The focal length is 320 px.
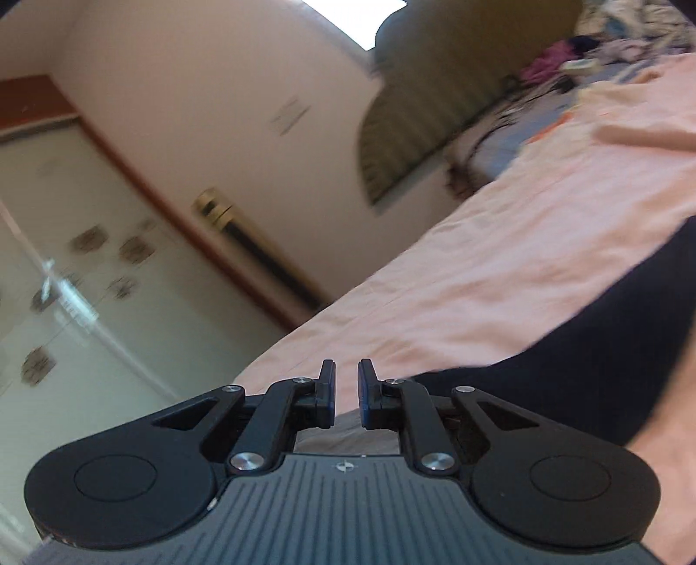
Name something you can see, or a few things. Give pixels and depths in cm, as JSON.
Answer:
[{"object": "navy sleeve", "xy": [587, 370], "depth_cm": 16.4}]

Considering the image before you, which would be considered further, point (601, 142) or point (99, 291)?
point (99, 291)

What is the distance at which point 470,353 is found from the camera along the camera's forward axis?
0.923ft

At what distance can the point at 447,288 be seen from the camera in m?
0.389

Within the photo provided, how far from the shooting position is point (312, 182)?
1.318 m

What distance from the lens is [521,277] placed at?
0.290m

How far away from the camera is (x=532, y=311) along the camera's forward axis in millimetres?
249

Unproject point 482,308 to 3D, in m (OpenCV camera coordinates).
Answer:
(0.142, 0.019, 0.312)

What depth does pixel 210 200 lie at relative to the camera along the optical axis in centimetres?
120.5

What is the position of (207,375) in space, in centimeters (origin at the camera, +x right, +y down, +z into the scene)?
(-52.5, 32.7, 113.9)

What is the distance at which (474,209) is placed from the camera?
0.492 meters

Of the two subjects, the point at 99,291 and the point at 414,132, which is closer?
the point at 99,291

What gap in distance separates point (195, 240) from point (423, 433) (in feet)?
5.395

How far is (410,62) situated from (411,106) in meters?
0.187

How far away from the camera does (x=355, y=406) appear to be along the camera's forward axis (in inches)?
14.28

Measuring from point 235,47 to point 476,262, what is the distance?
139.1 cm

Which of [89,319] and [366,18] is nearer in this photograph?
[89,319]

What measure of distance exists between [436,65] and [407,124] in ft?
0.909
